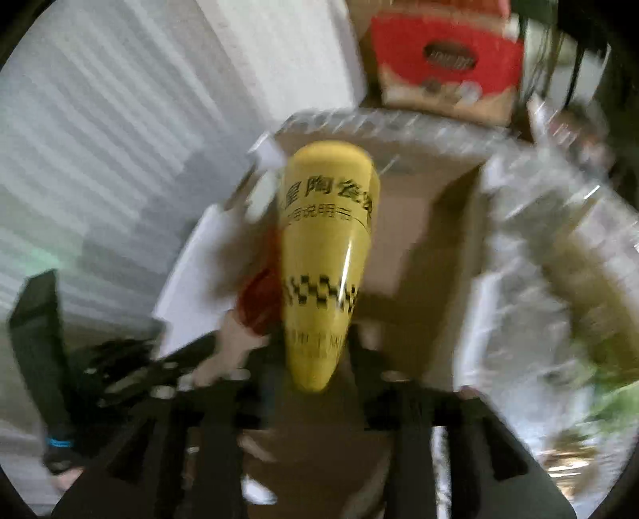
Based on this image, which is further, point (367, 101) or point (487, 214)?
point (367, 101)

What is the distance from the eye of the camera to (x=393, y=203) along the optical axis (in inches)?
7.46

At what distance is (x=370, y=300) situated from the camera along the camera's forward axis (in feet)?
0.55

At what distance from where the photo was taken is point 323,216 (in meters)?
0.10

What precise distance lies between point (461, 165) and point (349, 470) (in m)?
0.22

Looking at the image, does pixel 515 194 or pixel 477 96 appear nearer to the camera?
pixel 515 194

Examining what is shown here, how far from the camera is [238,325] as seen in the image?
19.0 cm

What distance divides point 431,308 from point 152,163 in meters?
0.42

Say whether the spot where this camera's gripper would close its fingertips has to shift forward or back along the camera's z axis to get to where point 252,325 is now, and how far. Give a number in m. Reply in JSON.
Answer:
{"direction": "forward", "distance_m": 0.029}

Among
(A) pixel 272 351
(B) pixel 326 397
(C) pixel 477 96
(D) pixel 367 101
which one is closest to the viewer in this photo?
(A) pixel 272 351

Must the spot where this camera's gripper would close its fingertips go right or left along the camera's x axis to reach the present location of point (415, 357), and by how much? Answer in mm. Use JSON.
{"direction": "right", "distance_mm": 65}

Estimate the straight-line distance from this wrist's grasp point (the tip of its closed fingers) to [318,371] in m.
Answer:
0.03

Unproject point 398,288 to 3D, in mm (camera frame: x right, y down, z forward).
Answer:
(59, 16, 164)

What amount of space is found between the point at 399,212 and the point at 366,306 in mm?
79

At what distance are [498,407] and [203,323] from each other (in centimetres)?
23.1

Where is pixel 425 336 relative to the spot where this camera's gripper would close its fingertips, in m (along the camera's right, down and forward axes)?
(0.073, 0.011, 0.017)

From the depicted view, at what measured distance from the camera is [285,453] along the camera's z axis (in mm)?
138

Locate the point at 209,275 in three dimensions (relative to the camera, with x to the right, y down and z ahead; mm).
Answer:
(-80, 8, 175)

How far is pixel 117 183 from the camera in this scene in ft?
0.92

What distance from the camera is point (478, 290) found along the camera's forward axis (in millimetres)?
91

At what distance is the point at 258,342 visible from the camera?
180 mm

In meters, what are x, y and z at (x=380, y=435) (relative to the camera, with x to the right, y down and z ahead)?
(0.044, 0.112, 0.129)

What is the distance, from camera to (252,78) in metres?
0.25

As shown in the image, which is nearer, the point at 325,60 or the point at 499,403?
the point at 499,403

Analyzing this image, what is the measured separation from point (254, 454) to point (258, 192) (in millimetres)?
209

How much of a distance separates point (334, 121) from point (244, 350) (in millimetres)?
255

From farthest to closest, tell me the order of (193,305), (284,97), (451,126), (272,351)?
(284,97) > (451,126) > (193,305) > (272,351)
